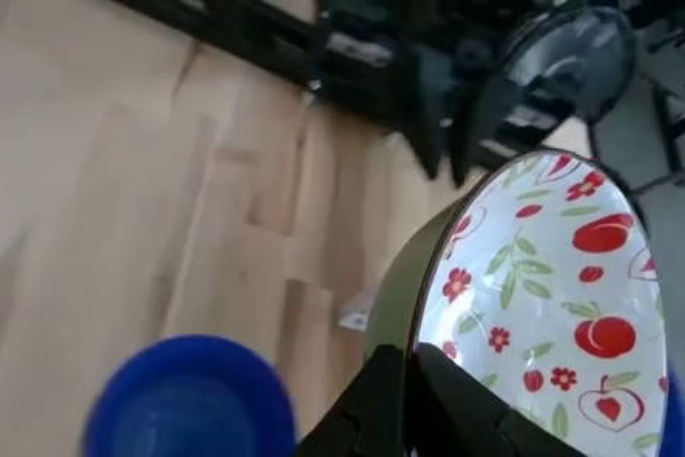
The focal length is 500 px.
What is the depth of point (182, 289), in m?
0.390
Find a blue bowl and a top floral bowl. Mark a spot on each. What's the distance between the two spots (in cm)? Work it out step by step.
Blue bowl: at (190, 414), depth: about 33.0 cm
Top floral bowl: at (540, 306), depth: about 18.1 cm
Offset across the image: about 19.5 cm
Depth offset = 33.0 - 18.1 = 14.9 cm
Straight-line distance = sqrt(offset across the image^2 + depth offset^2) = sqrt(19.5^2 + 14.9^2) = 24.5 cm
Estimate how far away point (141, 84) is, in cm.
43.9
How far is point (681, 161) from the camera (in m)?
3.038
